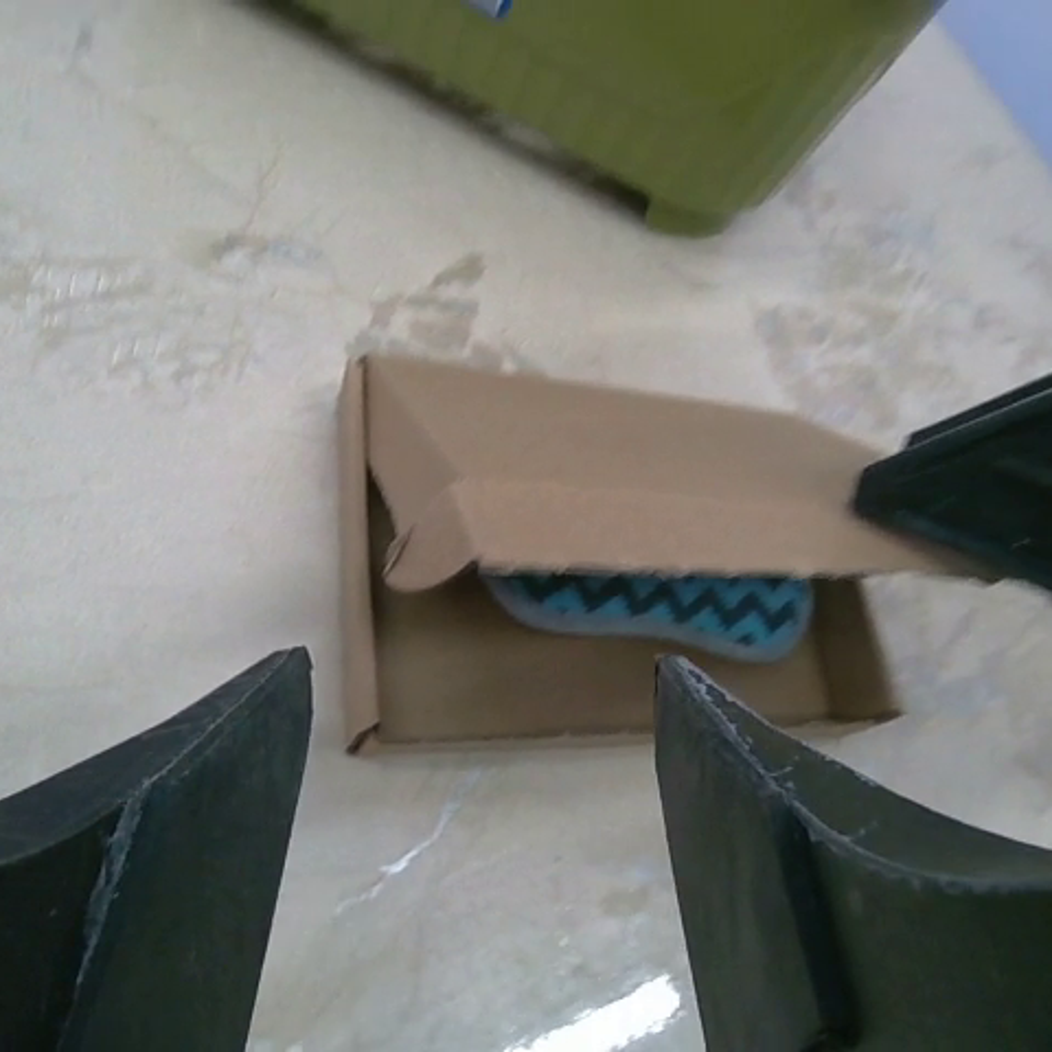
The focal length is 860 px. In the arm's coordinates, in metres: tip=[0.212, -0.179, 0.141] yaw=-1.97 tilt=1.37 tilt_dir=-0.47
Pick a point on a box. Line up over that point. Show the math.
Box: at (476, 470)
Where the gripper would land: (348, 820)
Offset right in the image ~ 0.006 m
Offset up in the image ~ 0.061 m
Image right, in the arm's axes = (cos(yaw), sin(yaw)) = (cos(-1.97), sin(-1.97)) = (-0.389, -0.921)
Image up, in the arm's axes = (-sin(yaw), cos(yaw)) = (0.921, -0.389)
Move = offset right * image right + offset up * image up = 0.006 * (-0.389, -0.921) + 0.061 * (0.921, -0.389) = (0.054, -0.029) m
Goal = tip + move = (0.212, -0.179) + (0.054, -0.029) = (0.266, -0.208) m
Length of the move = sqrt(0.054**2 + (-0.029)**2) = 0.061 m
Lined up to begin with (within 0.02 m)? 0.061 >= 0.02, so no
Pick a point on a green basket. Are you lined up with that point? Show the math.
Green basket: at (695, 99)
Where the gripper would land: (348, 820)
Offset right in the image ~ 0.105 m
Offset up in the image ~ 0.292 m
Image right, in the arm's axes = (cos(yaw), sin(yaw)) = (cos(-1.97), sin(-1.97)) = (-0.389, -0.921)
Image up, in the arm's axes = (-sin(yaw), cos(yaw)) = (0.921, -0.389)
Move = offset right * image right + offset up * image up = 0.105 * (-0.389, -0.921) + 0.292 * (0.921, -0.389) = (0.228, -0.210) m
Goal = tip + move = (0.212, -0.179) + (0.228, -0.210) = (0.440, -0.389) m
Length of the move = sqrt(0.228**2 + (-0.210)**2) = 0.310 m
Lined up (within 0.02 m)? 0.310 >= 0.02, so no
